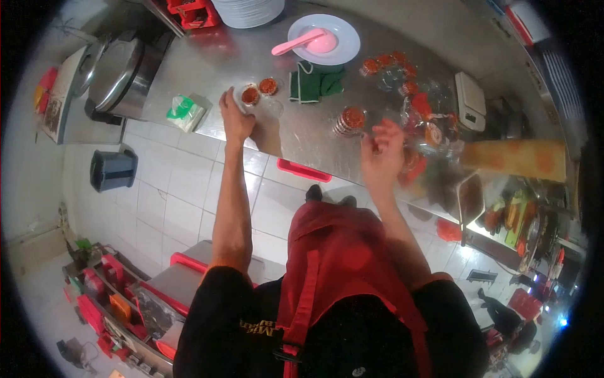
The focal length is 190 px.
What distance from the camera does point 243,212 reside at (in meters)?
0.384

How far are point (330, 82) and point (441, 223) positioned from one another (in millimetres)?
1309

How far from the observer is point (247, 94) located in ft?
1.649

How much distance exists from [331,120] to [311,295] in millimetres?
454

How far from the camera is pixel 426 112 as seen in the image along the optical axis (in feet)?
1.639

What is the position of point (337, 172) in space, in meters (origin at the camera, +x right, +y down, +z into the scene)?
(0.113, -0.051, 0.544)

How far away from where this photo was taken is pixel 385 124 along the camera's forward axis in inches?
12.67

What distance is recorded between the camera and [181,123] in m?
0.495

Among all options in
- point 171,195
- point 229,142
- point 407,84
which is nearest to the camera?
point 229,142

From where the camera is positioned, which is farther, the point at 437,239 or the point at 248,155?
the point at 437,239

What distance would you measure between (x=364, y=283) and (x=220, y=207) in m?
0.301

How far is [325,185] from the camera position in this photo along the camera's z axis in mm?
1431

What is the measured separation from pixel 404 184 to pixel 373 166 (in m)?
0.312

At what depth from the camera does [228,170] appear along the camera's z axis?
391 millimetres

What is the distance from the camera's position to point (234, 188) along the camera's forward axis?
38.4 cm

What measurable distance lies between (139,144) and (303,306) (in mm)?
1972

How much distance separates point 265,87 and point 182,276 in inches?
39.04

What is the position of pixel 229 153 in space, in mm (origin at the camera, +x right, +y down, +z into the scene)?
(-150, -80, 402)

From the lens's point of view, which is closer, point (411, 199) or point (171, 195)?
point (411, 199)

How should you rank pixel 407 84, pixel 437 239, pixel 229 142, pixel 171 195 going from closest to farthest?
pixel 229 142
pixel 407 84
pixel 171 195
pixel 437 239

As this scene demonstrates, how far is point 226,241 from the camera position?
1.123 feet

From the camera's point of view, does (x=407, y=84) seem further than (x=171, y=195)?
No

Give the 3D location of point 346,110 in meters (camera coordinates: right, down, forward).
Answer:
(0.107, -0.176, 0.395)
